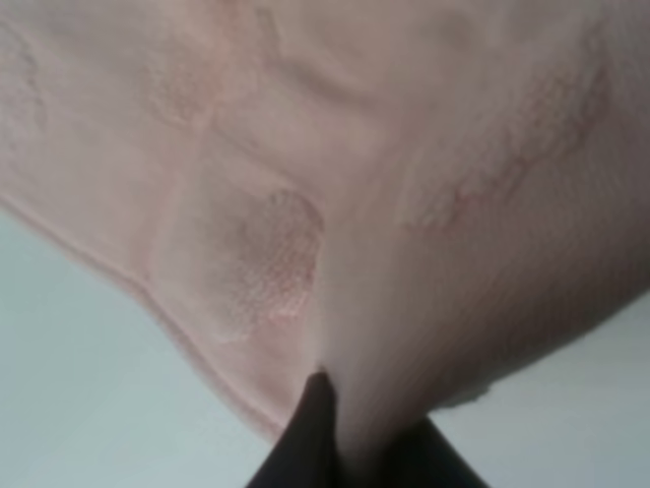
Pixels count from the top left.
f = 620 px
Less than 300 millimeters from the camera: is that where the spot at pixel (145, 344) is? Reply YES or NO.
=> YES
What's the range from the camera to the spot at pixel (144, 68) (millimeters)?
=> 156 millimeters
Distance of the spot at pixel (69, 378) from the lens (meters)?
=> 0.184 meters
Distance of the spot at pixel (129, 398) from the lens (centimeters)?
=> 18.1 centimeters
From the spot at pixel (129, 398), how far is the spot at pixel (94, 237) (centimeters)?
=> 4.8 centimeters
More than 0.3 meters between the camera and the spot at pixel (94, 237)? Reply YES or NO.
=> NO
